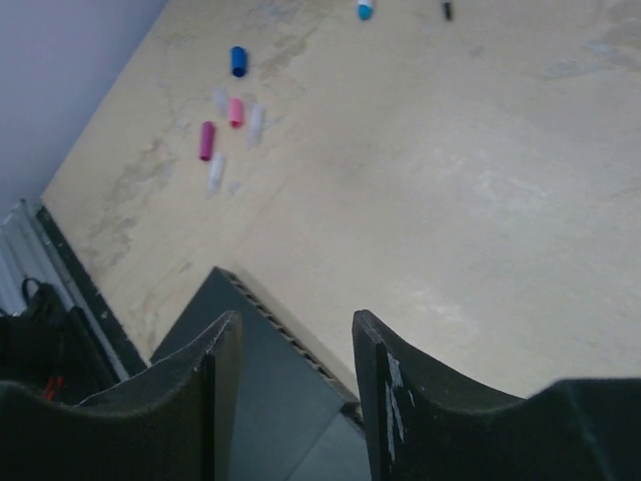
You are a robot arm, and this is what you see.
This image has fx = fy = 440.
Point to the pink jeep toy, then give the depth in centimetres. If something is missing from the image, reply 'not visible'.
not visible

